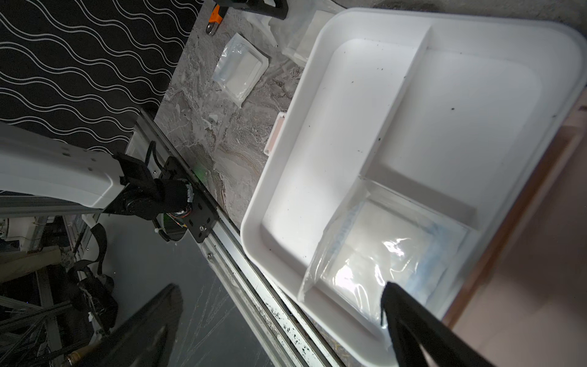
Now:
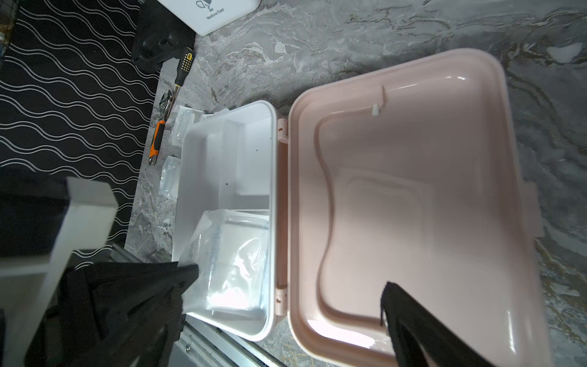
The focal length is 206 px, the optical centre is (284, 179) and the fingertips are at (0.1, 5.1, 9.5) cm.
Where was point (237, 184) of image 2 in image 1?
[388, 146]
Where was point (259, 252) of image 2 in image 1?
[409, 258]
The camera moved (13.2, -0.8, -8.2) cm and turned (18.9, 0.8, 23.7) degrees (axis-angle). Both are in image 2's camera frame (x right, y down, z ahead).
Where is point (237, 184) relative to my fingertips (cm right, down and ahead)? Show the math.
Match in image 1: (388, 146)
Lens distortion: small
Without the rotation = (388, 146) rotated by (-18.9, -0.8, -23.7) degrees = (374, 175)
Disparity in x = 374 - 237 = 137 px
Pixels from centre = 374 - 284 = 90 px
Depth = (focal length · move right - pixels from centre · move ahead) / disparity = (206 · 13.2 - 90 · (-8.2)) / 137 = (2719.2 - (-738)) / 137 = 3457.2 / 137 = 25.2 cm
Right of the camera = (x - centre x) · depth / focal length = (237 - 284) · 25.2 / 206 = -5.7 cm
Down from the camera = (y - centre y) · depth / focal length = (184 - 179) · 25.2 / 206 = 0.6 cm
Offset = (right, down, depth) - fingertips = (-5.7, 0.6, 25.2) - (0.1, 5.1, 9.5) = (-5.8, -4.5, 15.7) cm
If I closed now, would that point be between the fingertips? no
